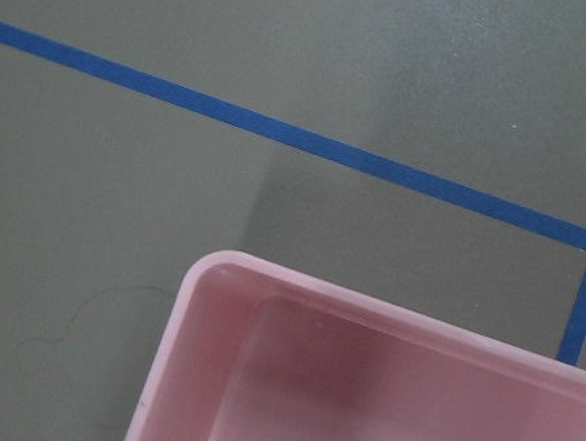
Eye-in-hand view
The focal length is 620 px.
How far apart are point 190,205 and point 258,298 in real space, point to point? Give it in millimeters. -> 58 millimetres
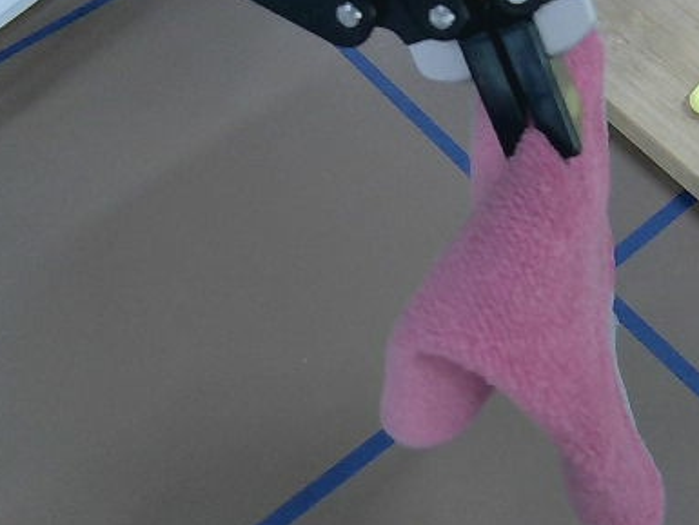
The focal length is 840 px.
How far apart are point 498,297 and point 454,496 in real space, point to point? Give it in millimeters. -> 254 millimetres
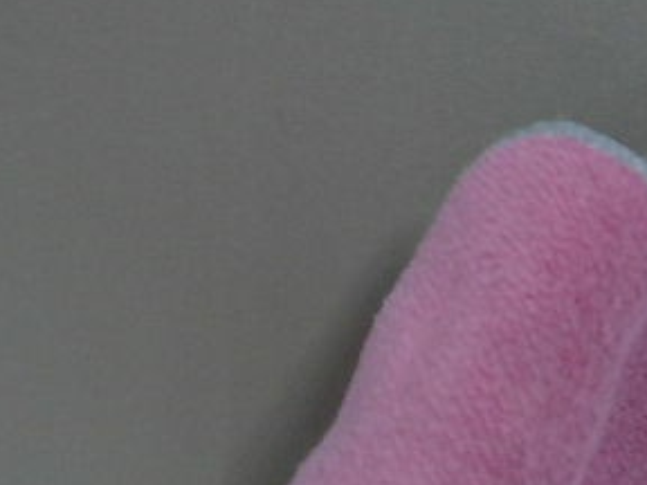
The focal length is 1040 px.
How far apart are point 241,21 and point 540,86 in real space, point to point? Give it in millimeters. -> 65 millimetres
